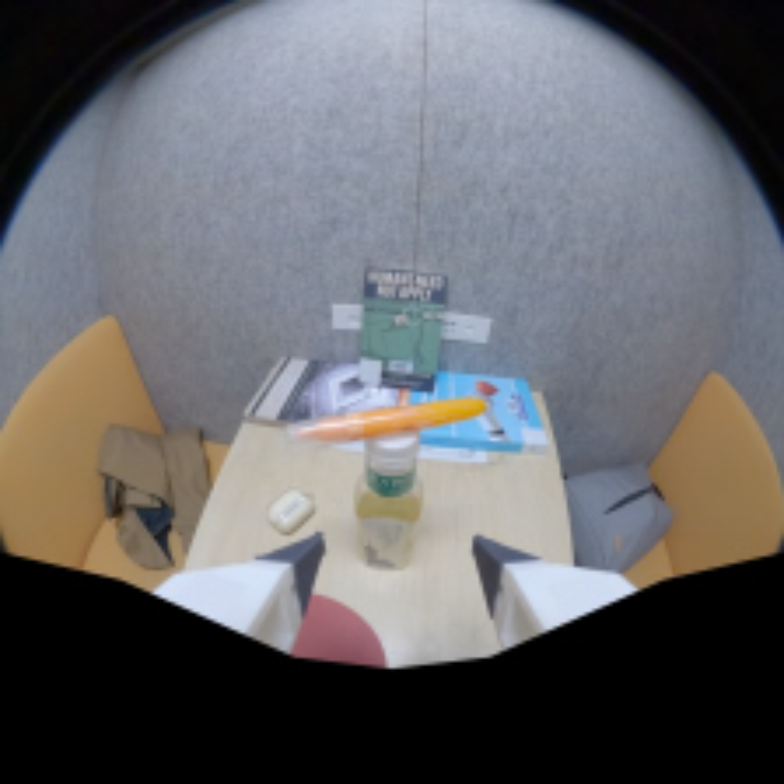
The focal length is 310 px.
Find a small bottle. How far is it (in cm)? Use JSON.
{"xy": [386, 498], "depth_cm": 23.6}
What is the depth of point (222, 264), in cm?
51.3
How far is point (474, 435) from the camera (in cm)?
46.8
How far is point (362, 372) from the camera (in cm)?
55.4
